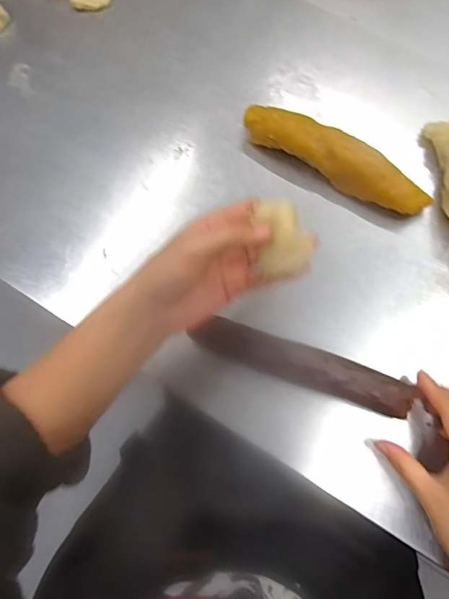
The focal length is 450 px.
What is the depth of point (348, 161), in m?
0.42
